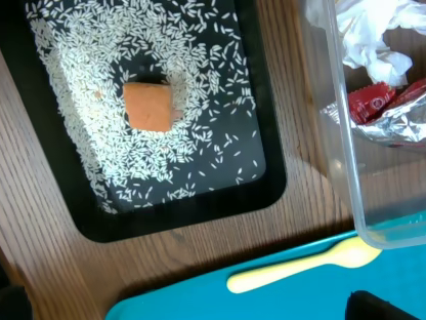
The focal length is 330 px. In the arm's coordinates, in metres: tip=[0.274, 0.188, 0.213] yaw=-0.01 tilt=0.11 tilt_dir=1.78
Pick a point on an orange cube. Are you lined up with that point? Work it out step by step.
Orange cube: pixel (148, 106)
Spot straight below the gripper: (193, 140)
Error right in the picture ≈ -0.036 m
Error up in the picture ≈ 0.033 m
Picture right, in the arm's axes = (cos(yaw), sin(yaw)) = (cos(-0.01), sin(-0.01)) = (1.000, -0.010)
Picture up, in the arm's axes = (-sin(yaw), cos(yaw)) = (0.010, 1.000)
Move = error right × picture right + error up × picture up = -0.036 × (1.000, -0.010) + 0.033 × (0.010, 1.000) = (-0.036, 0.033) m
Goal = tip + move = (0.274, 0.188) + (-0.036, 0.033) = (0.238, 0.221) m
Distance to move = √((-0.036)² + 0.033²) = 0.049 m
Lined up (within 0.02 m)? 0.049 ≥ 0.02, so no
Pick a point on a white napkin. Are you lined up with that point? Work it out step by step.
White napkin: pixel (364, 39)
Spot straight below the gripper: (193, 140)
Error right in the picture ≈ 0.115 m
Error up in the picture ≈ 0.082 m
Picture right, in the arm's axes = (cos(yaw), sin(yaw)) = (cos(-0.01), sin(-0.01)) = (1.000, -0.010)
Picture up, in the arm's axes = (-sin(yaw), cos(yaw)) = (0.010, 1.000)
Move = error right × picture right + error up × picture up = 0.115 × (1.000, -0.010) + 0.082 × (0.010, 1.000) = (0.116, 0.081) m
Goal = tip + move = (0.274, 0.188) + (0.116, 0.081) = (0.390, 0.269) m
Distance to move = √(0.116² + 0.081²) = 0.141 m
Lined up (within 0.02 m)? 0.141 ≥ 0.02, so no
